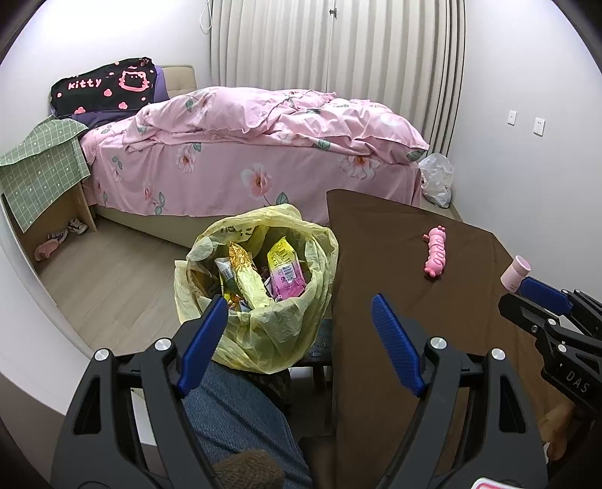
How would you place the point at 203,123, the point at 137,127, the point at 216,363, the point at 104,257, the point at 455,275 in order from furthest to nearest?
the point at 104,257 → the point at 137,127 → the point at 203,123 → the point at 455,275 → the point at 216,363

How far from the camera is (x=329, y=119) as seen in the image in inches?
23.23

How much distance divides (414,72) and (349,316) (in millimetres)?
2354

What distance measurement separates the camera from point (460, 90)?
1.45 m

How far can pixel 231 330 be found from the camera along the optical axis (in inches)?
10.71

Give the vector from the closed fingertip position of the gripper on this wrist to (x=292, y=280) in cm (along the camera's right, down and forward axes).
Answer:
(-0.8, 2.5, 21.4)

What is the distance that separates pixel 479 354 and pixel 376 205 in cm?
38.4

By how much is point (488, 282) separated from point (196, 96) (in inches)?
37.76

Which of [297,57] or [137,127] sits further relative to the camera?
[297,57]

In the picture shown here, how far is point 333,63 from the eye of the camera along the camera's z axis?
1.76 metres

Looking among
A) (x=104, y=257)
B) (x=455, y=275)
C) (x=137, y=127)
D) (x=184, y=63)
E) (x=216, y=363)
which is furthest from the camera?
(x=184, y=63)

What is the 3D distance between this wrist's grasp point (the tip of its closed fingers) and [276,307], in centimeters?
15.7

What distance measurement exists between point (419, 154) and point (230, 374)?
1.976ft

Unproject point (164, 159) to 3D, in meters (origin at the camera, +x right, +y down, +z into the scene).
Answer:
(-0.528, -0.321, 0.759)

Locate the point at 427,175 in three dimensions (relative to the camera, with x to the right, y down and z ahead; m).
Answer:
(1.048, -0.526, 1.613)

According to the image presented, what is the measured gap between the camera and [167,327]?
734 mm

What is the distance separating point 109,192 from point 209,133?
0.86 meters

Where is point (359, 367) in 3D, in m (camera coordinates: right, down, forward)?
(0.065, 0.133, 0.209)

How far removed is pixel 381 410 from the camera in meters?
0.17

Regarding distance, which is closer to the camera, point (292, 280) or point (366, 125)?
point (292, 280)

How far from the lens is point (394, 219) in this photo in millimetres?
465

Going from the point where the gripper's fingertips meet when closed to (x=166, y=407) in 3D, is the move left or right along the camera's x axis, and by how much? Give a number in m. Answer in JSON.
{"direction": "left", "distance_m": 0.036}

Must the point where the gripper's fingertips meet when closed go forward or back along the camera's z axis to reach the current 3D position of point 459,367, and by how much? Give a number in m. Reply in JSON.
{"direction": "back", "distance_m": 0.075}

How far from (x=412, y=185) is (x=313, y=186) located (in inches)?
11.60

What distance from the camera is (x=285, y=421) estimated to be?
0.832 ft

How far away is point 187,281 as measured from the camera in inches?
11.96
